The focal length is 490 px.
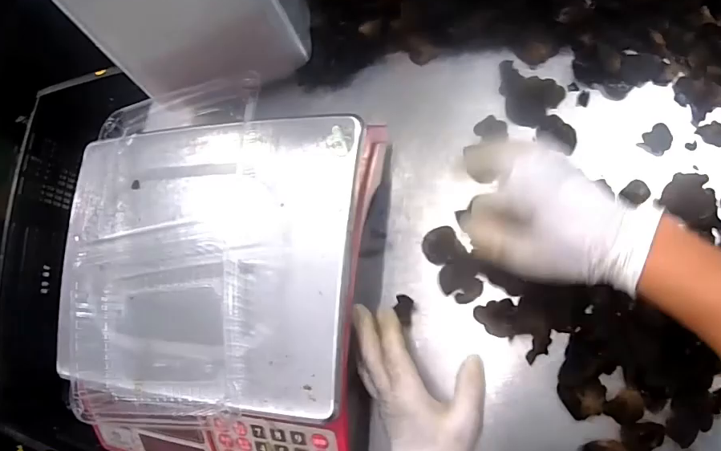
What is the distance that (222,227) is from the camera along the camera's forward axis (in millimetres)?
373

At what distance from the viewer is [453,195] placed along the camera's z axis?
17.06 inches

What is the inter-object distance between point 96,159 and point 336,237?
10.35 inches

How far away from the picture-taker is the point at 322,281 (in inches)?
13.29

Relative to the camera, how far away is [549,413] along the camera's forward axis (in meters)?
0.365

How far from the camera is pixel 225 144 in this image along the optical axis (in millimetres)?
386

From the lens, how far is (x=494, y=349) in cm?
38.9

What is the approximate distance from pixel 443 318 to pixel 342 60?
0.269 metres

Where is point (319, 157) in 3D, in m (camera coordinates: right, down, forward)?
(-0.031, -0.050, 0.360)

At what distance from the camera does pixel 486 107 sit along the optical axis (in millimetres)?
448

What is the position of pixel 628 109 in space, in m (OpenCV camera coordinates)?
(0.247, -0.120, 0.412)

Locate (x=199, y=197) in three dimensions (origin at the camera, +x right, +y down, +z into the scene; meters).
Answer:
(-0.132, -0.026, 0.386)

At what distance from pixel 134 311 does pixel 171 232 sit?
7.3 cm

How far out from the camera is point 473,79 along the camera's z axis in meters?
0.459

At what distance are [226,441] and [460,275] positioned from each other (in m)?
0.249

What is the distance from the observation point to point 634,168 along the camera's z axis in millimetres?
393

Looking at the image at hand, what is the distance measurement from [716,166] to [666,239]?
210 mm
